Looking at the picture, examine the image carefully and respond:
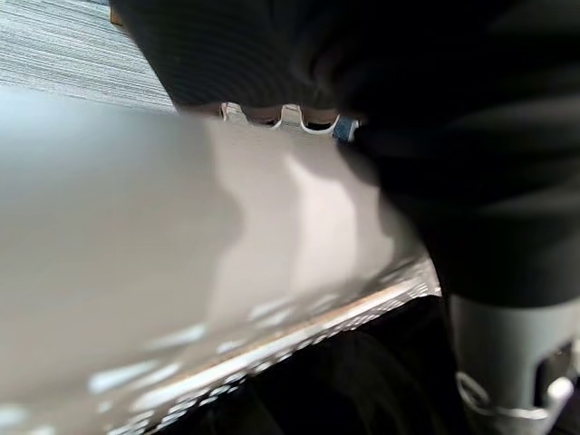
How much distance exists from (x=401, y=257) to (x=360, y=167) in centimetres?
3.0

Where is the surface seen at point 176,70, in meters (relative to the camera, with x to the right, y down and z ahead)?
(-0.031, -0.042, 0.073)

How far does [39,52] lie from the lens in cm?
61.9

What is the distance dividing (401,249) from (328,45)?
0.053m

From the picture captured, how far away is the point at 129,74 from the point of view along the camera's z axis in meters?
0.711

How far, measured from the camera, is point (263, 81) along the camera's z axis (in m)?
0.071

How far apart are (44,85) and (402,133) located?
810 millimetres

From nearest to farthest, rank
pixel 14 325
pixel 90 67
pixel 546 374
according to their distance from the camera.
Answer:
pixel 14 325
pixel 546 374
pixel 90 67

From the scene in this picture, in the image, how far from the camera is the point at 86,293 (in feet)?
0.154

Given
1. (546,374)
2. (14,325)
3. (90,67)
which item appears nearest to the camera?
(14,325)

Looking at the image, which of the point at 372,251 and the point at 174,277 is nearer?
the point at 174,277

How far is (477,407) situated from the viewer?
0.241 feet

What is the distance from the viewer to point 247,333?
7.0cm

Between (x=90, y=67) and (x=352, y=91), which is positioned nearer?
(x=352, y=91)

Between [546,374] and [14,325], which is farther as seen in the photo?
[546,374]

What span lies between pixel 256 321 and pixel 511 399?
0.208 feet

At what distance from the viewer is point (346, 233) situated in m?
0.069

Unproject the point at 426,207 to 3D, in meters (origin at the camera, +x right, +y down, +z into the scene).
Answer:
(0.028, -0.006, 0.061)

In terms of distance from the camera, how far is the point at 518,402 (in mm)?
67

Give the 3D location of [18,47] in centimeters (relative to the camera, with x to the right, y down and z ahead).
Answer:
(-59.9, -40.2, 59.9)

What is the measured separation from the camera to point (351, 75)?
0.188 ft

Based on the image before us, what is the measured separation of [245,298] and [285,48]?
0.054 m

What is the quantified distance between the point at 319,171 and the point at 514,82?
0.120ft
